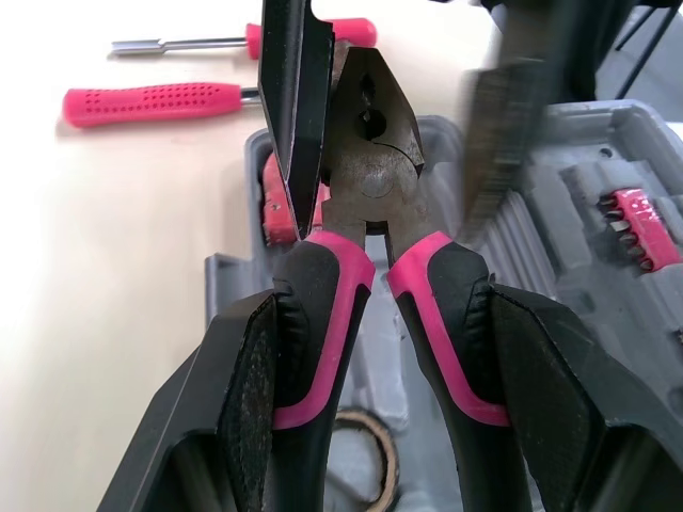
The tape roll at column 363, row 480 — depth (millimeters)? No need to be exact.
158

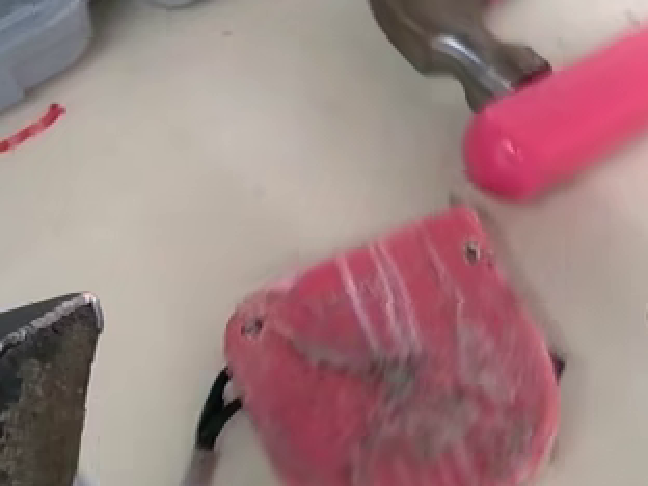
The red tape measure at column 401, row 383 — depth (millimeters)? No need to be exact.
152

